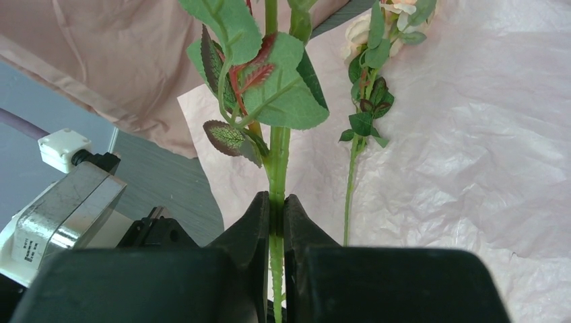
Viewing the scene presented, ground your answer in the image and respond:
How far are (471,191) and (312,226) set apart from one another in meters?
0.314

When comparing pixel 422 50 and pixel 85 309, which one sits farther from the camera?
pixel 422 50

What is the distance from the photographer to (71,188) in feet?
0.429

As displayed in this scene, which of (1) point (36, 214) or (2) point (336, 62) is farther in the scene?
(2) point (336, 62)

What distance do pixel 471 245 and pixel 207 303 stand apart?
37.5 cm

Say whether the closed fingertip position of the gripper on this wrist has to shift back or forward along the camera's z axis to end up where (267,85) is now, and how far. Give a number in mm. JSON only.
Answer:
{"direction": "back", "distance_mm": 58}

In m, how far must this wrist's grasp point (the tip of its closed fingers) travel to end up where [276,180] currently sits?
0.030

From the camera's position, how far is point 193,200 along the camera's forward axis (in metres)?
0.529

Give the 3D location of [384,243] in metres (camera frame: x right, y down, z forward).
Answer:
(0.131, 0.101, 0.371)

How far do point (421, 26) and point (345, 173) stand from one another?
203 mm

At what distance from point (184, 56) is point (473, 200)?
0.466 metres

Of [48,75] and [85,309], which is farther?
[48,75]

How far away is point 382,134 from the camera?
1.265ft

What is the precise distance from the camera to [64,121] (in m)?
0.624

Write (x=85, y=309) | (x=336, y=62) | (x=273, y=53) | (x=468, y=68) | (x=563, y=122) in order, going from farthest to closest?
(x=336, y=62)
(x=468, y=68)
(x=563, y=122)
(x=273, y=53)
(x=85, y=309)

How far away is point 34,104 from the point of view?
0.573 metres

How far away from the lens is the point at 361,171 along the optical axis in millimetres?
394

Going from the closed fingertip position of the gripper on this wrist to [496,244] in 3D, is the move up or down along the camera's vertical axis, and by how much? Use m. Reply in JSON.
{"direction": "down", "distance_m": 0.069}

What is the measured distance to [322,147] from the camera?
42.1 cm

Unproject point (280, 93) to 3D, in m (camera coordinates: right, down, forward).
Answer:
(0.000, -0.022, 0.091)

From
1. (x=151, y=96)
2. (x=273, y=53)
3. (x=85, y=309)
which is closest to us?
(x=85, y=309)

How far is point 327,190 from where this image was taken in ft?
1.350

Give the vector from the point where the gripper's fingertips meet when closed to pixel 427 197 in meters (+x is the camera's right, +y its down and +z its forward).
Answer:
(0.181, 0.022, 0.204)

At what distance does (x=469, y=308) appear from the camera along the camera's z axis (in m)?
0.030

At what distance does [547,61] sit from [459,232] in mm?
209

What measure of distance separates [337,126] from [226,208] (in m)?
0.228

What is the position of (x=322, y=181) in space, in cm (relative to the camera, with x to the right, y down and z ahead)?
(5.8, 2.3, 41.5)
